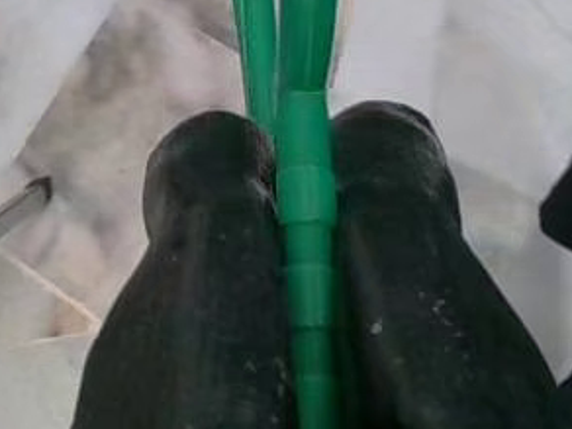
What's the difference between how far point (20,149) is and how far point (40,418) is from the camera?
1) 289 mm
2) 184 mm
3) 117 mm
3)

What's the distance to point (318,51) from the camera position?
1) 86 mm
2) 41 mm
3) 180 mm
1)

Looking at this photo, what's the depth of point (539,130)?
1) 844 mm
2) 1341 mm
1)

